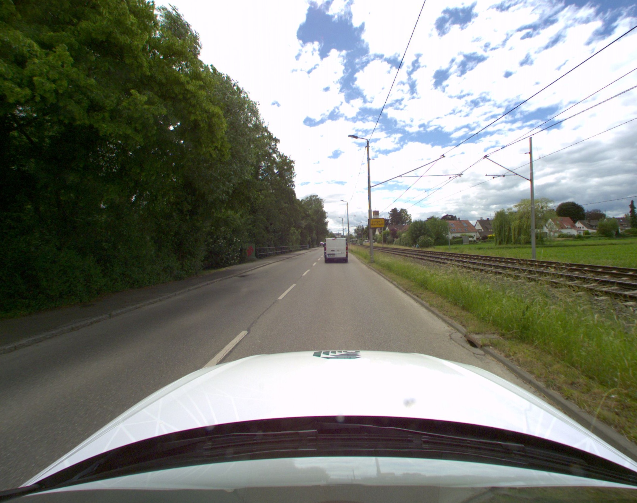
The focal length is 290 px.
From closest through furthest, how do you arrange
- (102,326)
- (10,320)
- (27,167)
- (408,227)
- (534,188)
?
1. (102,326)
2. (10,320)
3. (27,167)
4. (534,188)
5. (408,227)

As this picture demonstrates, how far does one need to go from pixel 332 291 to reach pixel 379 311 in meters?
2.80

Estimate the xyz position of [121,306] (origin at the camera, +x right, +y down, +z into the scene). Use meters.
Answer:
(-5.22, 1.44, 8.02)

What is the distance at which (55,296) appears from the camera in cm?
841

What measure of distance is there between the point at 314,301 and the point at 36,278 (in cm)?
798

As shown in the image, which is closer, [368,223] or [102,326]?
[102,326]

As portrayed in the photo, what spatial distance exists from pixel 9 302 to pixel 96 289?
76.1 inches

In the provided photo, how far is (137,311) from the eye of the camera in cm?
773

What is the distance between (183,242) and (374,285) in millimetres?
10307

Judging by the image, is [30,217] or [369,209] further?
[369,209]

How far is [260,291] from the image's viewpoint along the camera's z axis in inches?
383

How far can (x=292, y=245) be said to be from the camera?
53428mm

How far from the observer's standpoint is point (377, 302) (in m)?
7.16

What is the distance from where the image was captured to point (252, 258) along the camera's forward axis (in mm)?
28422

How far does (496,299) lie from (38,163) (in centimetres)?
1028

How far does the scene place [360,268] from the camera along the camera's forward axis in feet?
55.4

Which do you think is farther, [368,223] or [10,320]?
[368,223]

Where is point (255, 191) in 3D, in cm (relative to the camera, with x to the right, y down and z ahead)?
(-375, -357, 1737)

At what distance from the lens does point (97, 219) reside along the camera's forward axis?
9820 millimetres

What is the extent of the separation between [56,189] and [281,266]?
13.3 meters

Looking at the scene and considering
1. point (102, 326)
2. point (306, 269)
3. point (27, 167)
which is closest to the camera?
point (102, 326)

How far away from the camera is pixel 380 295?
8.16m

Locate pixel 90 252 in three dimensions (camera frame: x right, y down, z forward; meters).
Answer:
(-7.96, 0.03, 10.52)
